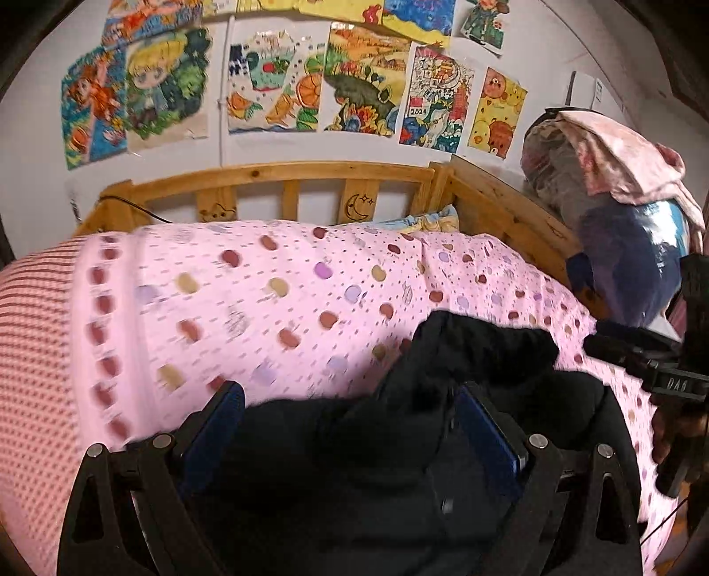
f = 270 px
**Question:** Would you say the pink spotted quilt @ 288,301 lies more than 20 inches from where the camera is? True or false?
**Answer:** False

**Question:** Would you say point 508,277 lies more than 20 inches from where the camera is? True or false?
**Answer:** False

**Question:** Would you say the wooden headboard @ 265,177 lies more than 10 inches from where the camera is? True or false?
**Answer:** True

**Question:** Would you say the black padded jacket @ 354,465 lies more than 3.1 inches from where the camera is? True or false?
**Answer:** True

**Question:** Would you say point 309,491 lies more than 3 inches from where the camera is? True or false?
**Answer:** True

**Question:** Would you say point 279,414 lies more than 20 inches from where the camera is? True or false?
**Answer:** False

